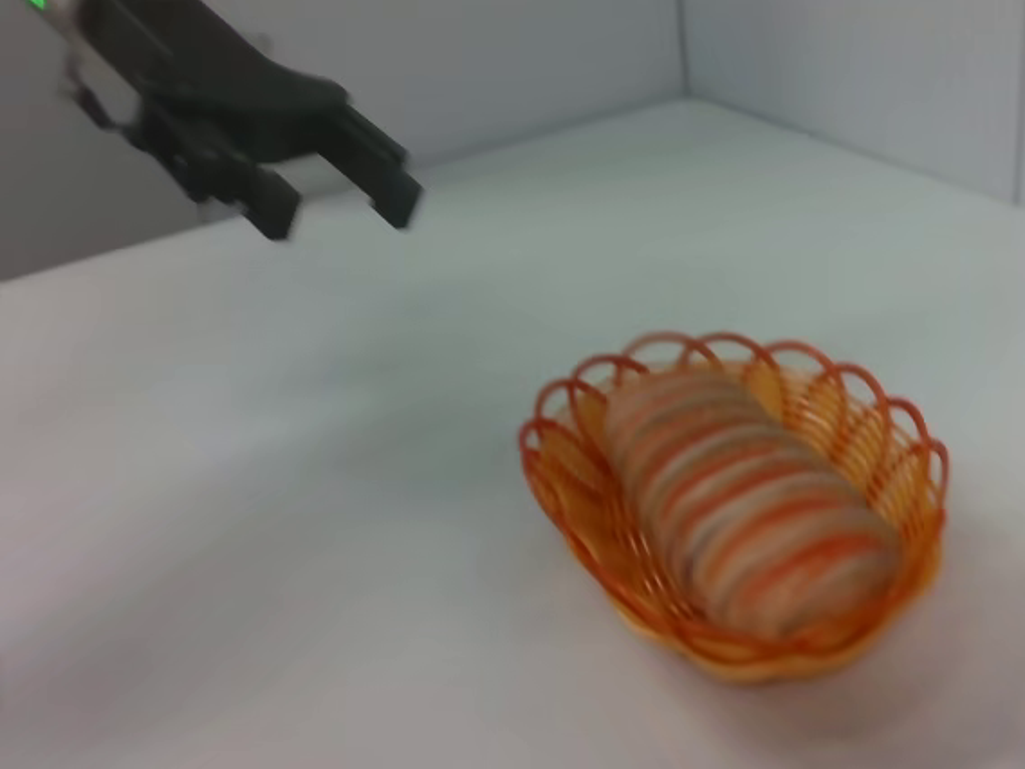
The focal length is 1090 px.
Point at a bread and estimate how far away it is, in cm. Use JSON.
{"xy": [755, 524], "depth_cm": 31.8}
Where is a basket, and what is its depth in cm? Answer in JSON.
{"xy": [832, 403], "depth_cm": 41.3}
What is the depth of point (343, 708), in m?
0.355
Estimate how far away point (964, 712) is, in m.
0.317
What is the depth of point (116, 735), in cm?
36.0
